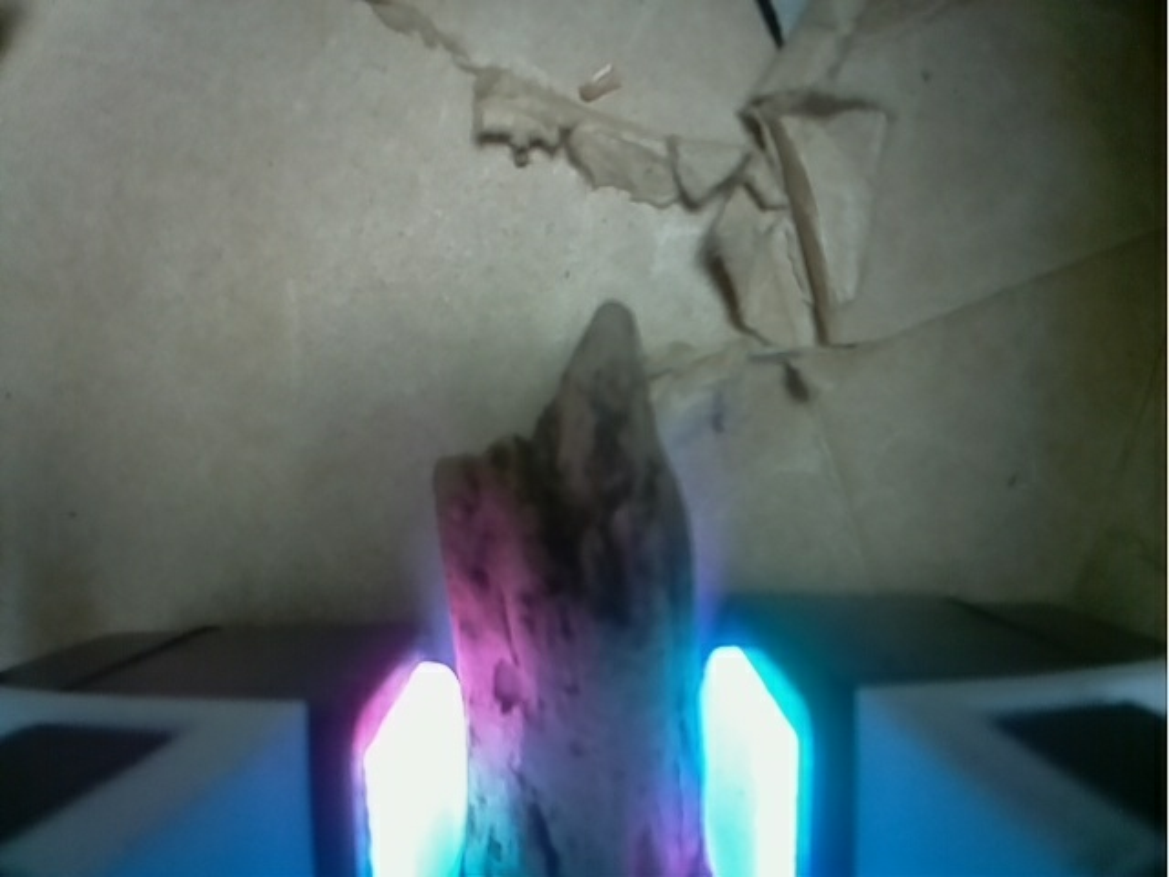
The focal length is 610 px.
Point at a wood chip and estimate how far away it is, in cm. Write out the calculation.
Pixel: (570, 602)
Edge pixels: (449, 607), (693, 587)
Size in pixels = sqrt((693 - 449)**2 + (607 - 587)**2) = 245 px
Physical size ~ 2.5 cm
Distance from the camera = focal length * physical size / size in pixels = 610 * 2.5 / 245 = 6.2 cm
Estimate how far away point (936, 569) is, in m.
0.06
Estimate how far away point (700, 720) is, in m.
0.06
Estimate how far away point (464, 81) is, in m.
0.06
